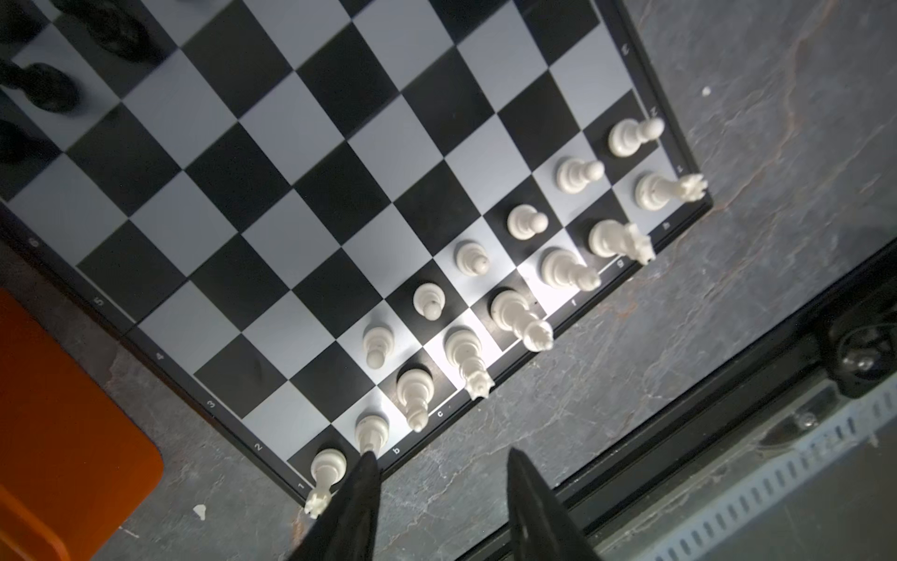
> If this photo were printed as a transparency, would the white pawn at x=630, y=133 appear on the right or left when viewed face-down?
[A] left [B] right
[A]
> If a tool sweeps the white pawn rightward in the camera image, does the white pawn get closer to the square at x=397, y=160?
[A] yes [B] no
[B]
> Where, right or left, would the board at x=269, y=176 be in a left-right mirrored copy of the picture?
[A] right [B] left
[A]
